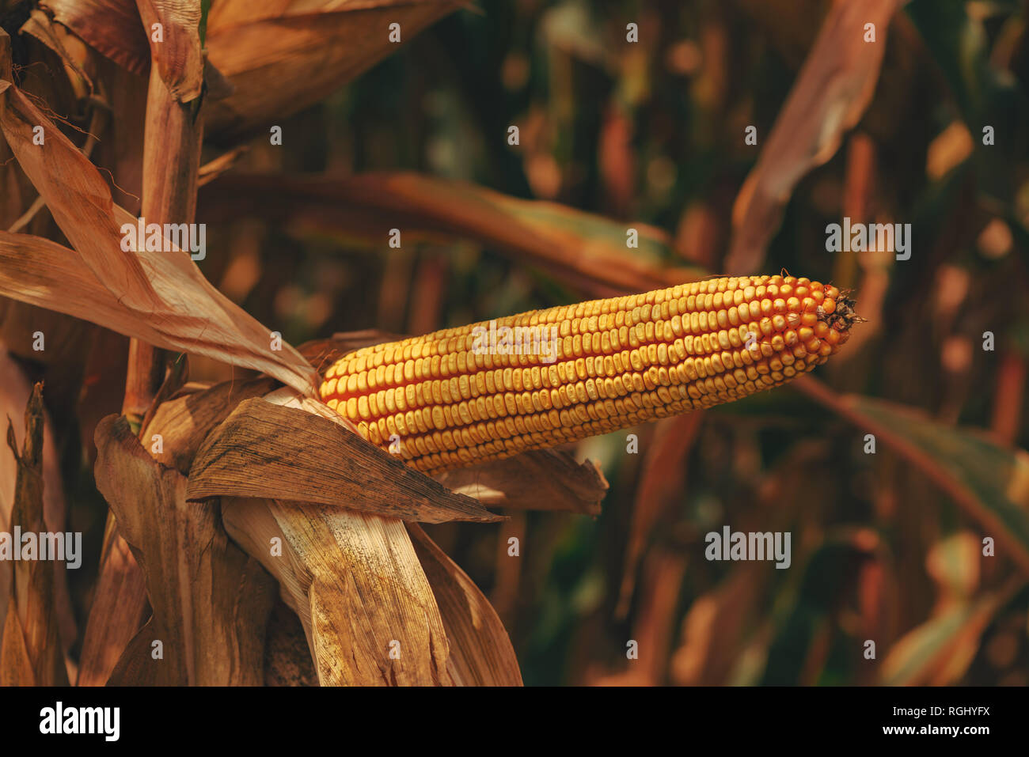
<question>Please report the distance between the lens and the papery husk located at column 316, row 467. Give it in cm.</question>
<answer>I'd estimate 35.6 centimetres.</answer>
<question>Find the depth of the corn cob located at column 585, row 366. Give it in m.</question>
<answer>Roughly 0.354 metres.</answer>
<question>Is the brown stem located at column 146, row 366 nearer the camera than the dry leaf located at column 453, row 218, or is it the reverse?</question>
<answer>It's the brown stem.</answer>
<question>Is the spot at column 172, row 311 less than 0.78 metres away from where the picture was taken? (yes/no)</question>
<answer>yes</answer>
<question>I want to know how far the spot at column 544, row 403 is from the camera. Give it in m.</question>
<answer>Approximately 0.358 metres.</answer>
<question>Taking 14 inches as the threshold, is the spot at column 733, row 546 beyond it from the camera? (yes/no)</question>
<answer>yes</answer>
